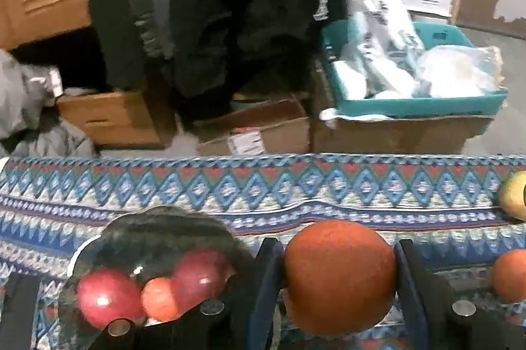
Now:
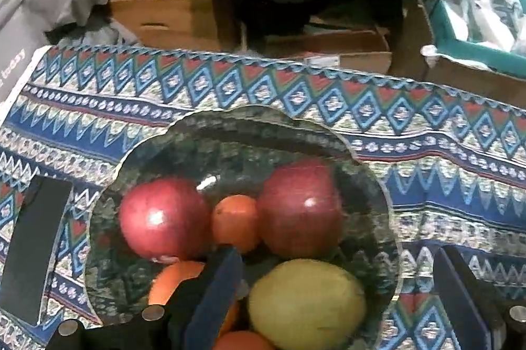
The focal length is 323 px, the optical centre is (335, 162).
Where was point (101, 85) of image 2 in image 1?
[51, 193]
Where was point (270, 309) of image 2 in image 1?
out of view
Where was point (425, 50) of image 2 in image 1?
[323, 114]
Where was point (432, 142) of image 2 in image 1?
[306, 211]
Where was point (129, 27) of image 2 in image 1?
[77, 125]
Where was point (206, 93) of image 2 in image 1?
[129, 194]
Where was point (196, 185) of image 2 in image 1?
[129, 272]
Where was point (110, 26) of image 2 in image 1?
[60, 126]
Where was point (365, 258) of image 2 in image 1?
hidden
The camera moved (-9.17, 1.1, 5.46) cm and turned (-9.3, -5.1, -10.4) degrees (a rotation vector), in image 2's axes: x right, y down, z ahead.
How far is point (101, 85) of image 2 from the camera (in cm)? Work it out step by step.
Match in image 1: (51, 193)
Lens distortion: too large to triangulate
Depth by eye: about 30.7 cm
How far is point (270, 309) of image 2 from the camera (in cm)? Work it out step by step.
Match in image 1: out of view, so can't triangulate
Depth by eye: about 18.2 cm
